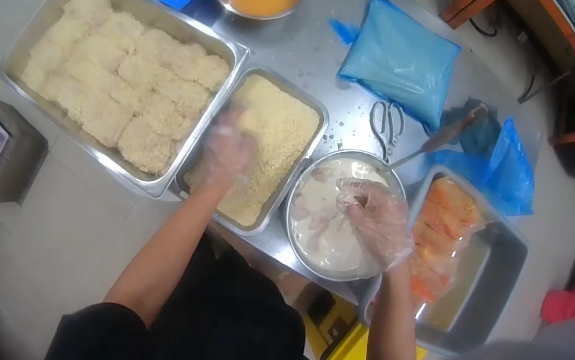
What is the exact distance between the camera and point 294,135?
23.77 inches

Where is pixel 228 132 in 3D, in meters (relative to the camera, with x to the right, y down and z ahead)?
(-0.100, -0.081, 0.505)

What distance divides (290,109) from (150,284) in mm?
428

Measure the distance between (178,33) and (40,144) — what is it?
1133 millimetres

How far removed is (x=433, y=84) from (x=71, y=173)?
1556mm

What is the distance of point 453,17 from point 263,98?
1.69 metres

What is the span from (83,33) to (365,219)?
27.61 inches

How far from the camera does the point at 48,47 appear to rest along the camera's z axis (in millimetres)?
490

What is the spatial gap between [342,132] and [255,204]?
249 mm

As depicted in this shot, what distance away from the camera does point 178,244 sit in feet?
1.34

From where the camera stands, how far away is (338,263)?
55.2 centimetres

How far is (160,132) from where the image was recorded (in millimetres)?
542

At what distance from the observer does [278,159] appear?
1.960 feet

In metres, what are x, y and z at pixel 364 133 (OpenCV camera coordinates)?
(0.177, -0.102, 0.673)

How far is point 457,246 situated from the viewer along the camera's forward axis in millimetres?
568

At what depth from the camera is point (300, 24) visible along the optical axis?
64.9 centimetres

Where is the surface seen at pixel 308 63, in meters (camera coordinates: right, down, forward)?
(0.052, -0.263, 0.655)

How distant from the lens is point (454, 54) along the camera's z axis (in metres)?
0.67
